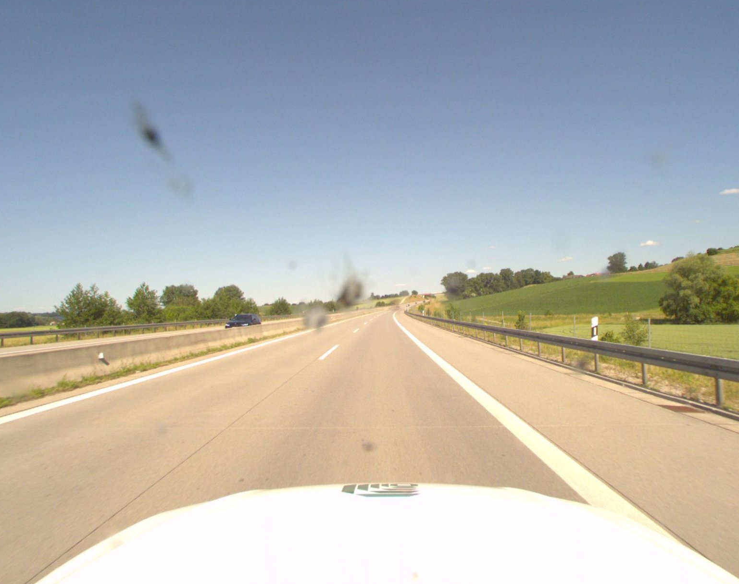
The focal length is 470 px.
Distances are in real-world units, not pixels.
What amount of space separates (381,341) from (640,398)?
15.7 m

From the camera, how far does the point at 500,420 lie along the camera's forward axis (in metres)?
6.27

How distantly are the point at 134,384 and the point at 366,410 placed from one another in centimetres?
591

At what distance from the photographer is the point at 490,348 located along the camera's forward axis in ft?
58.0

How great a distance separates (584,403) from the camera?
731 cm

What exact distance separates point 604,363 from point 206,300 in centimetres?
6197

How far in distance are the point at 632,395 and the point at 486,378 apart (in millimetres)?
2870

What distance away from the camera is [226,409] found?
7288 mm

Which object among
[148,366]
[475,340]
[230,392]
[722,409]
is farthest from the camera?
[475,340]

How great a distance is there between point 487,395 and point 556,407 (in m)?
1.31

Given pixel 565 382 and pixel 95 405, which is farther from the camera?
pixel 565 382

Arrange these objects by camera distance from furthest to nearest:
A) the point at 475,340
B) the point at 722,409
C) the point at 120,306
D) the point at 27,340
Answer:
1. the point at 120,306
2. the point at 27,340
3. the point at 475,340
4. the point at 722,409

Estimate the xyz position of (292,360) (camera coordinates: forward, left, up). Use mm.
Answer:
(14373, 2372, -2097)

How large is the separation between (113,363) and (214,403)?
5486mm

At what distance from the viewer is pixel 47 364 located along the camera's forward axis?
9454 mm

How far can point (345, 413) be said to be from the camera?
693 cm

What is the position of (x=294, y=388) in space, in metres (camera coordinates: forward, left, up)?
(9.20, 1.48, -1.89)

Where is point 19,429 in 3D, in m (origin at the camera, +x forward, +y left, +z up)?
(6.20, 4.66, -1.82)

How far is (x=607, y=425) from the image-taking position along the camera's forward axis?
5.92 metres

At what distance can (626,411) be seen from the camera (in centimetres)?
665

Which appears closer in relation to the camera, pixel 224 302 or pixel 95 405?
pixel 95 405

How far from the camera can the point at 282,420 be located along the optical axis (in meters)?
6.48

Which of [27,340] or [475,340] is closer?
[475,340]
